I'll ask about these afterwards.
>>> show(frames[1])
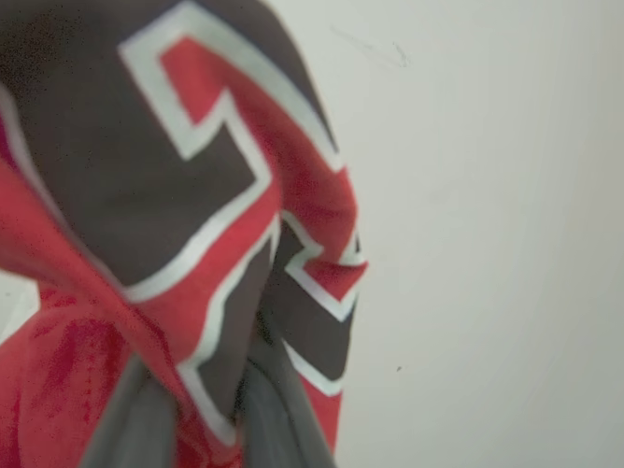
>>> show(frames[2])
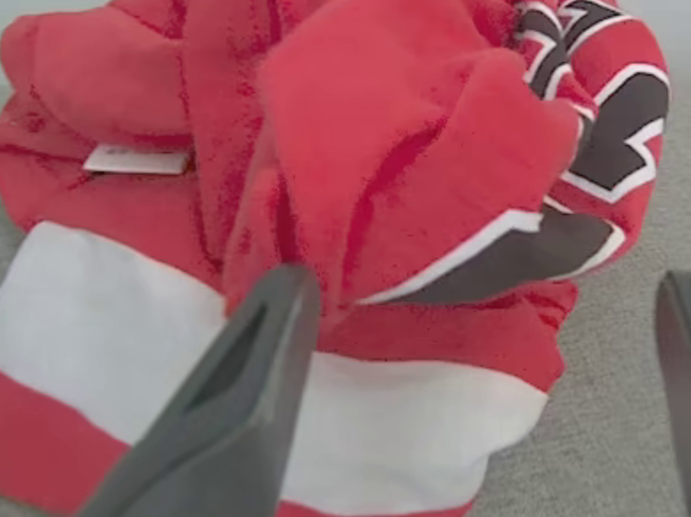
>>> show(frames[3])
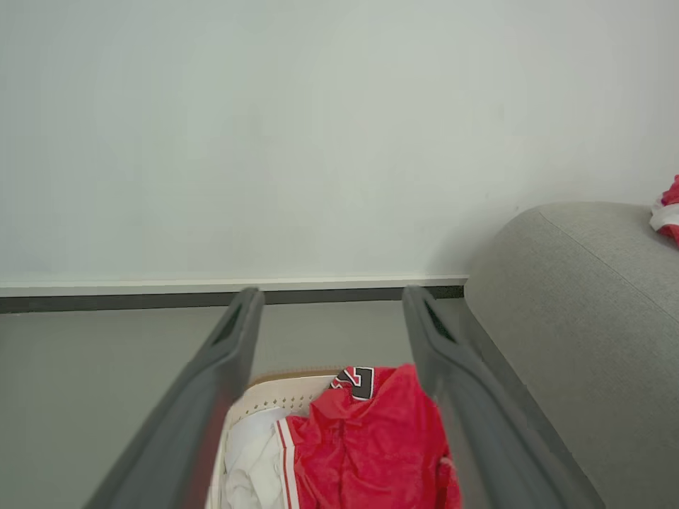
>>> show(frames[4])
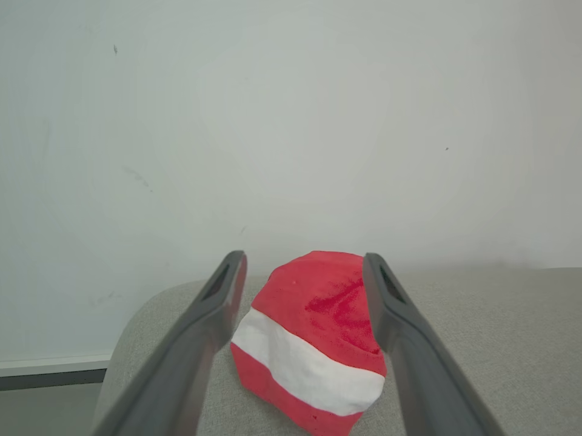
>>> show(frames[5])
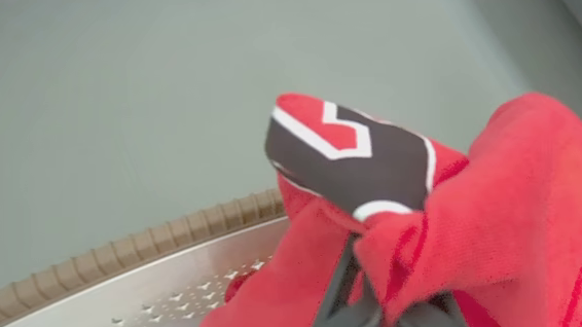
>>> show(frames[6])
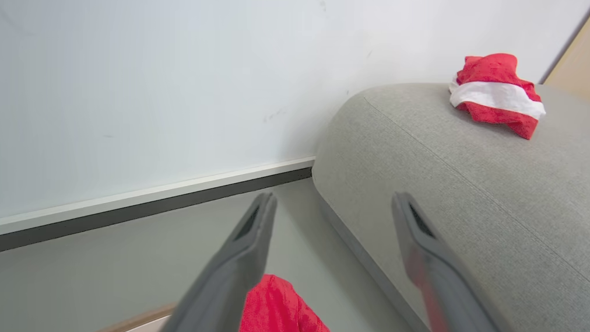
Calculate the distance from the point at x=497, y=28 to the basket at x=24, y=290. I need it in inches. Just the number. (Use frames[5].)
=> 16.5
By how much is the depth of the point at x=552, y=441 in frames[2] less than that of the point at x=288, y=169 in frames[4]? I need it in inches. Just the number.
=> 10.8
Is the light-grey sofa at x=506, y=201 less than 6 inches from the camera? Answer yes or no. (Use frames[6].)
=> no
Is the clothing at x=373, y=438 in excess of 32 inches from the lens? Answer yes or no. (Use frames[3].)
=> no
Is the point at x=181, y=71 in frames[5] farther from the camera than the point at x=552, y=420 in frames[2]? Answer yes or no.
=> yes
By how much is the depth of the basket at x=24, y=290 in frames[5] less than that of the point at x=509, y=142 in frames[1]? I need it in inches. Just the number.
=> 9.9
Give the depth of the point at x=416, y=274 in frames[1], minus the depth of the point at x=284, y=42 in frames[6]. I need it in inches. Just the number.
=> -4.5
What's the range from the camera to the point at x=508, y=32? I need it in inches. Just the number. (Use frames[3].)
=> 22.0
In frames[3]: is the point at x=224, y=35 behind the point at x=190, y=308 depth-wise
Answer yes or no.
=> no
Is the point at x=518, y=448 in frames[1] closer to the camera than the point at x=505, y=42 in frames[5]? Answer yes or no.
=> no
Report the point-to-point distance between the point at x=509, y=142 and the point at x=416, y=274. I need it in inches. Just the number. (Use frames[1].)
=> 5.5
